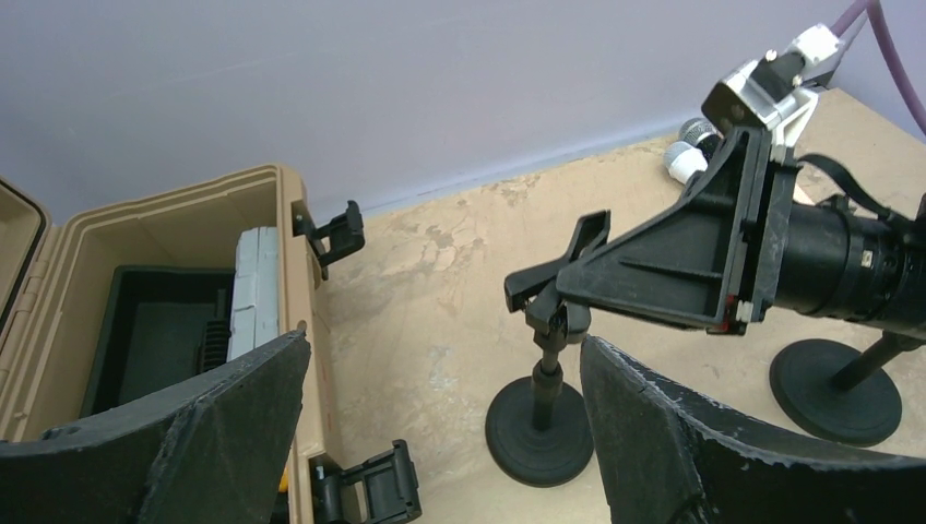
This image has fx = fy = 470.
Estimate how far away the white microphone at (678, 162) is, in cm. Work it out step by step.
Real span ≈ 4.7 cm
Edge pixels: (668, 170), (698, 150)
Apparent span = sqrt((698 - 668)^2 + (170 - 150)^2) = 36 px
Distance from the camera = focal length * real span / apparent span = 470 * 4.7 / 36 = 61.4 cm
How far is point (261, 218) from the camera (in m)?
0.52
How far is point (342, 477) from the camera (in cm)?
33.3
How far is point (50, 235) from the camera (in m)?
0.46
